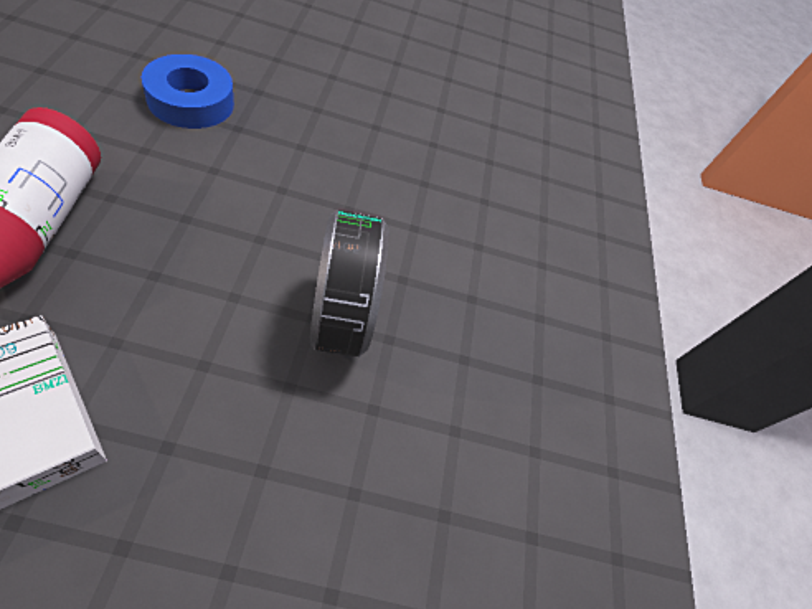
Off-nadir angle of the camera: 37°
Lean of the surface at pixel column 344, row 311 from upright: 33°
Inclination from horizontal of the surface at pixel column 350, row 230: 7°
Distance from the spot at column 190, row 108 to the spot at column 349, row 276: 238mm
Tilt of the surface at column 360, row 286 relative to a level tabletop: 37°
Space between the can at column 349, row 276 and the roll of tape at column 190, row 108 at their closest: 171mm
